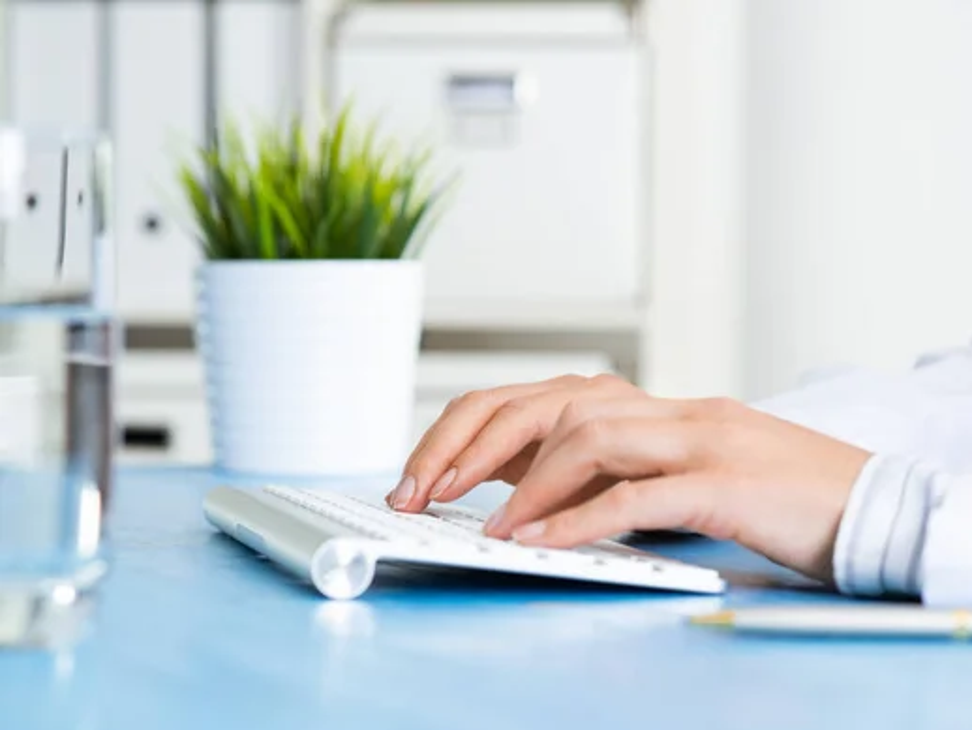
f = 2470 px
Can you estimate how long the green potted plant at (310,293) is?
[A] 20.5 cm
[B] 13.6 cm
A
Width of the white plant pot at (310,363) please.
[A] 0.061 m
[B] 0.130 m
B
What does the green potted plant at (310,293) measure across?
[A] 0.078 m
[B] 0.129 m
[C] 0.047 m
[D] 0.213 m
B
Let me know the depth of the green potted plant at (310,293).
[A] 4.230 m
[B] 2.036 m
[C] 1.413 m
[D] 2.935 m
C
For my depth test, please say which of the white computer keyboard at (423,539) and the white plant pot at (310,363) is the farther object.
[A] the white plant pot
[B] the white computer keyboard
A
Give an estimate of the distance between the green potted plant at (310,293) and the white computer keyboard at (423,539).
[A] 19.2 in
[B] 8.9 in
A
